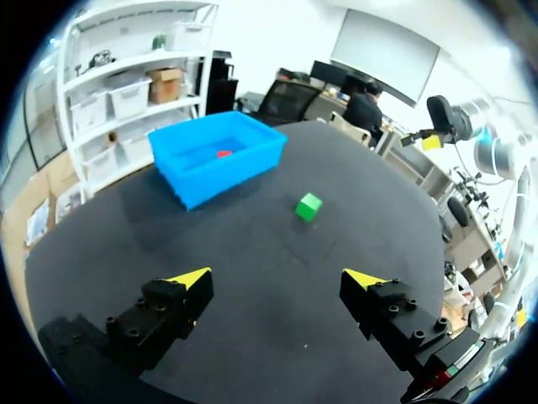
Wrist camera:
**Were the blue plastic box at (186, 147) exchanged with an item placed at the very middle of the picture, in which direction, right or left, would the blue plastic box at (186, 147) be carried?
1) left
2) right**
2

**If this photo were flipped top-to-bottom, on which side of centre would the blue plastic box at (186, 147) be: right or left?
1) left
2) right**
1

